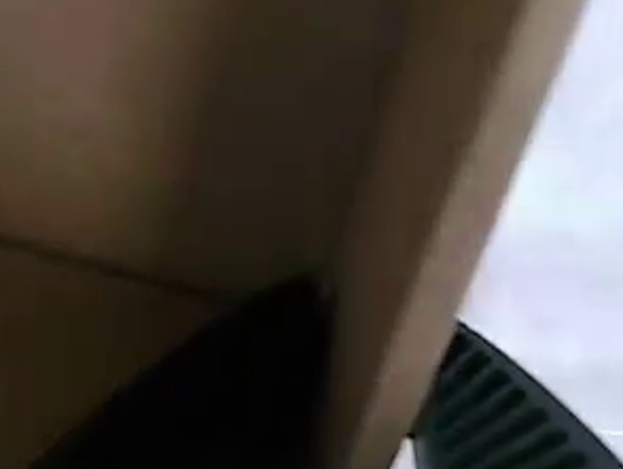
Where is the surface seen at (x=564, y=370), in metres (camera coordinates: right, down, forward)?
(0.038, 0.020, 0.140)

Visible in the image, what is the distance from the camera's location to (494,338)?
13.8 cm

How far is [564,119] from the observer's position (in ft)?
0.400

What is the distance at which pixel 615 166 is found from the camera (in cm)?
12.4

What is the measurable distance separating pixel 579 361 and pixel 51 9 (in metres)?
0.087

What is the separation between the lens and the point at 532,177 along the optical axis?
0.126 meters

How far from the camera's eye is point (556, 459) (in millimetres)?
99

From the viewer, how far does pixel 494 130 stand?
0.074 meters

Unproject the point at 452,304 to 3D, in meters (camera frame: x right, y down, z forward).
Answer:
(0.013, 0.006, 0.084)

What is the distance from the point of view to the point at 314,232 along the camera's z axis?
131 mm

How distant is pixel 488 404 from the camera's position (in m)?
0.108

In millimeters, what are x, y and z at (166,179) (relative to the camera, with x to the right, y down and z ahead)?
(-19, -7, 130)

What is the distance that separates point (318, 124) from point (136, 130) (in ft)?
0.078

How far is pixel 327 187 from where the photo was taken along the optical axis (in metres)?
0.127

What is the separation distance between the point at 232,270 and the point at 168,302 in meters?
0.010

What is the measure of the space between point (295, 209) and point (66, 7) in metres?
0.038
